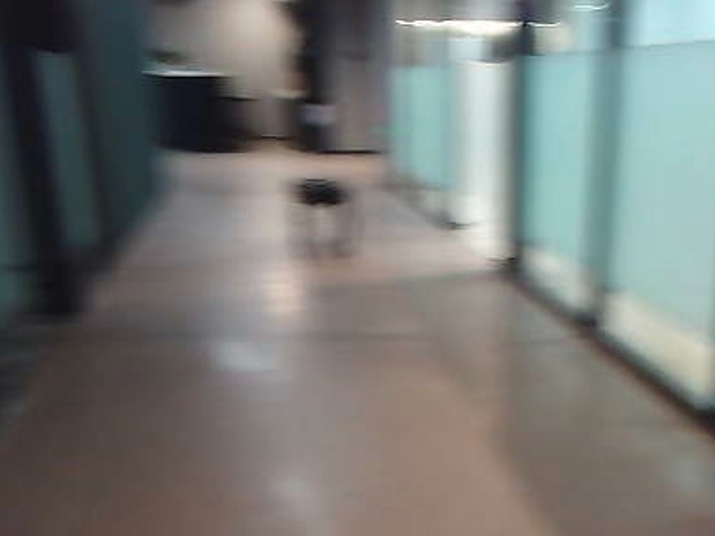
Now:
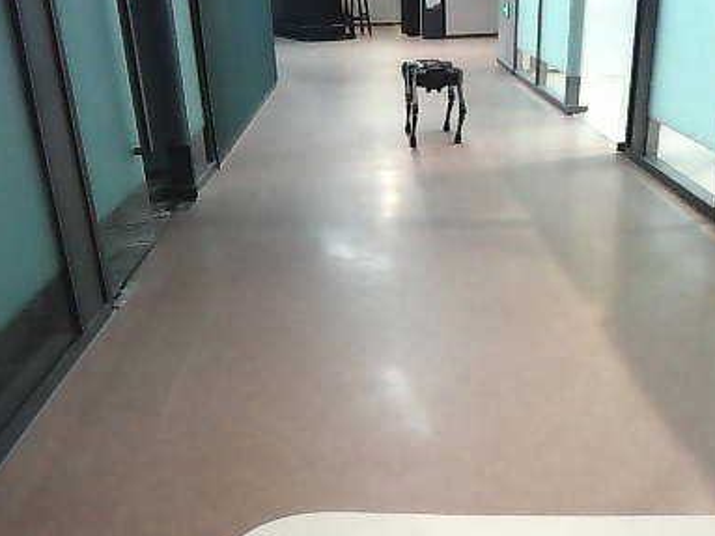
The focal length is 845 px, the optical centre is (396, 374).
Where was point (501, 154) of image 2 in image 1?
[389, 268]
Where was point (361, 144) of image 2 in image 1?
[251, 256]
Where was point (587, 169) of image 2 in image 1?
[469, 283]
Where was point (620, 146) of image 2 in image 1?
[500, 263]
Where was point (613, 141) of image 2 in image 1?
[492, 257]
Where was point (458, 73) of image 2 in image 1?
[345, 192]
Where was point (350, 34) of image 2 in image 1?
[239, 147]
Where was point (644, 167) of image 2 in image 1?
[522, 283]
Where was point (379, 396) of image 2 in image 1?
[272, 517]
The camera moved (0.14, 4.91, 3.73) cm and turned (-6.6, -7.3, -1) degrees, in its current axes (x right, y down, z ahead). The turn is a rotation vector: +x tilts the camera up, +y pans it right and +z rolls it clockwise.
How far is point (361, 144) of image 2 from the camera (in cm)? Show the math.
Same point in image 1: (251, 256)
Lens distortion: small
Corrected for the turn = (251, 256) rotated by (6.6, 7.3, 1) degrees = (361, 155)
Shift in y = 155 - 144 = 11 px
Pixels from centre = 155 - 374 = -219 px
Depth = (focal length * move down - pixels from centre * move ahead) / shift = (845 * 4.91 - (-219) * 3.73) / 11 = (4148.95 - (-816.87)) / 11 = 4965.82 / 11 = 451.4 cm
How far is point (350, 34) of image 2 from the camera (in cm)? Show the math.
Same point in image 1: (239, 147)
Lens distortion: small
Corrected for the turn = (239, 147) rotated by (6.6, 7.3, 1) degrees = (350, 41)
Shift in y = 41 - 34 = 7 px, too small to triangulate
Estimated depth: about 731.9 cm
